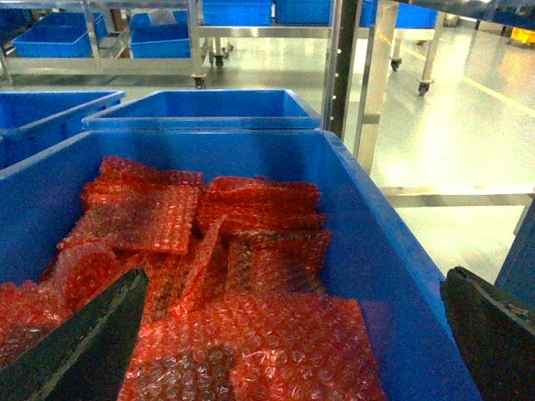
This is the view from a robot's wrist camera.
(1) From the wrist camera view, is the big blue bin @ (21, 210) on the gripper's left side? Reply YES or NO.
Solution: YES
(2) How far should I advance the hand so its fingertips are level with the big blue bin @ (21, 210)? (Unit: cm) Number only.
Solution: 21.9
